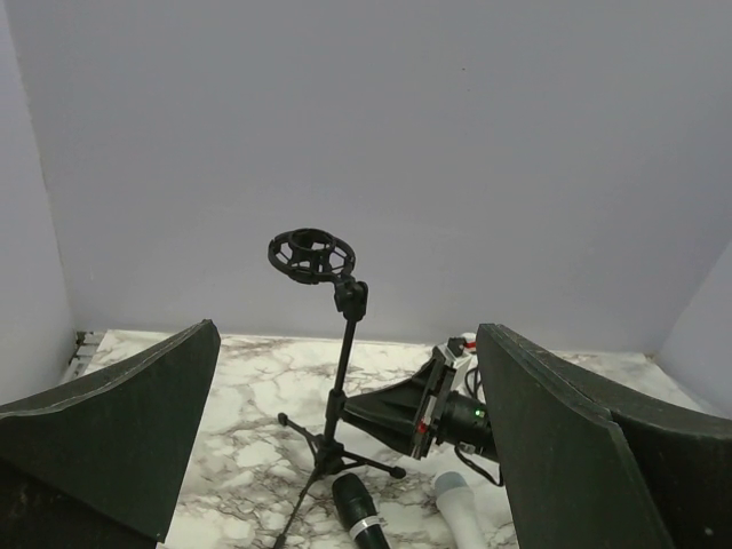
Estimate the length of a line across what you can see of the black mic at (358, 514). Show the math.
True span ≈ 4.2 cm
Edge pixels: (340, 521), (374, 508)
Span in the image = sqrt((374 - 340)^2 + (521 - 508)^2) = 36 px
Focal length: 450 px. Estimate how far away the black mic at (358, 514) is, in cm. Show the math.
Depth = focal length * true span / span in the image = 450 * 4.2 / 36 = 52.5 cm
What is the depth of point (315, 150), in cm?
66.4
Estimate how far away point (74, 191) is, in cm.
64.3
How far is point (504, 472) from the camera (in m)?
0.121
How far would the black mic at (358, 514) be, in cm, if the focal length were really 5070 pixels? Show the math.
Depth = focal length * true span / span in the image = 5070 * 4.2 / 36 = 591.5 cm
